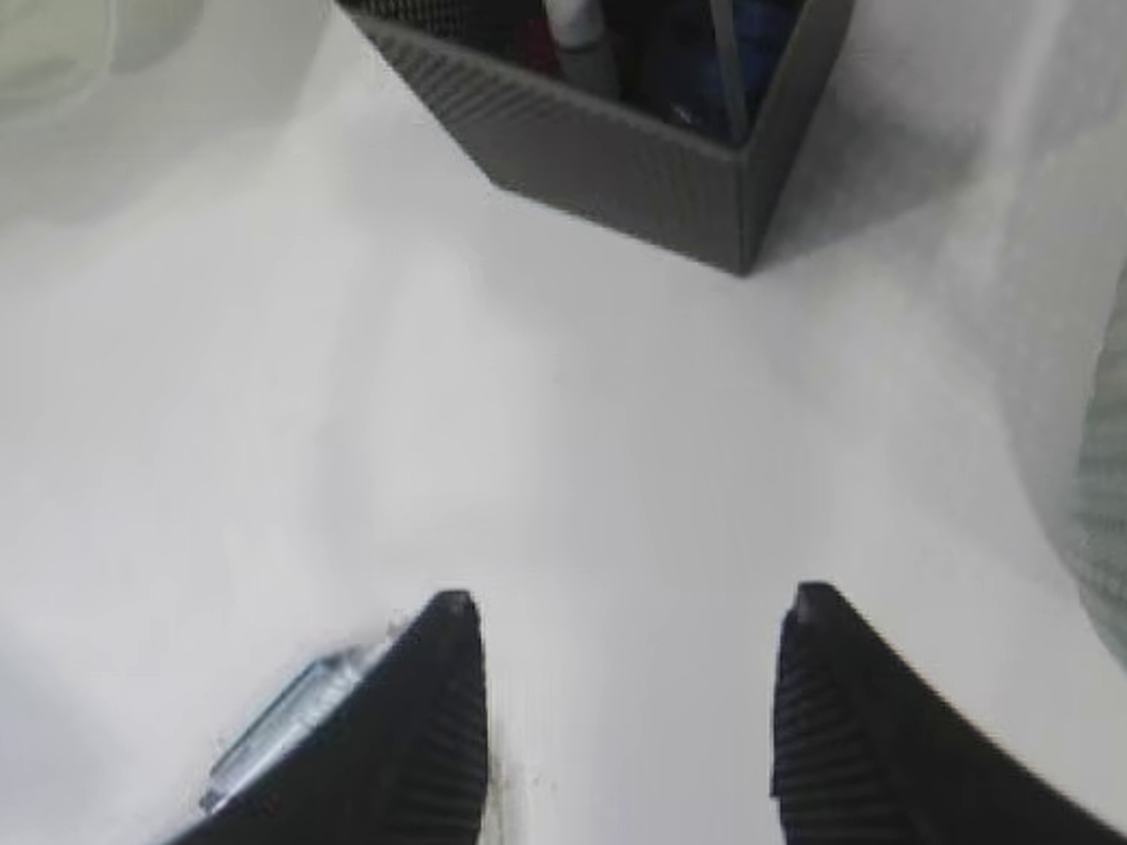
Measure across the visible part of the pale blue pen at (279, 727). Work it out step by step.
True size: about 5.4 cm
Edges: (198, 808), (361, 646)
Size in pixels = sqrt((361 - 198)^2 + (808 - 646)^2) = 230 px
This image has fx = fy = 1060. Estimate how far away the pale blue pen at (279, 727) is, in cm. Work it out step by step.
Depth = focal length * true size / size in pixels = 1060 * 5.4 / 230 = 24.9 cm
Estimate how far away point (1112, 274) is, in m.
0.256
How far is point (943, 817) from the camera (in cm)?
7.4
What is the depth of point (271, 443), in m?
0.276
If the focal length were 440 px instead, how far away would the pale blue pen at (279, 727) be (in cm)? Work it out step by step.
Depth = focal length * true size / size in pixels = 440 * 5.4 / 230 = 10.3 cm
